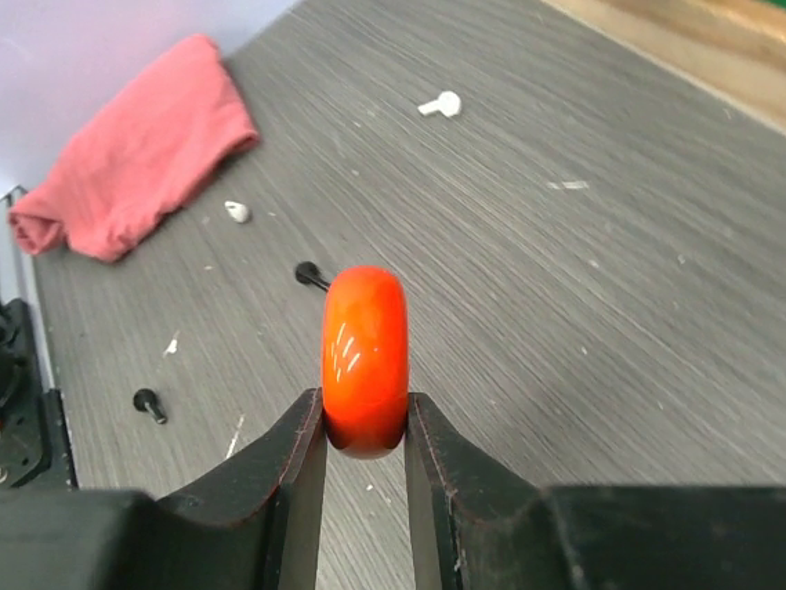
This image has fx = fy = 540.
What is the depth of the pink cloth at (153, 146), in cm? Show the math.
Actual size ≈ 24.9 cm
Endpoints: (29, 253), (231, 80)
Size in pixels = √((231 - 29)² + (253 - 80)²) = 266 px
Distance = focal length × actual size / size in pixels = 540 × 24.9 / 266 = 50.5 cm
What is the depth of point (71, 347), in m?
0.443
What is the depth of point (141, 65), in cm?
60.7
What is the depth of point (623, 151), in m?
0.324
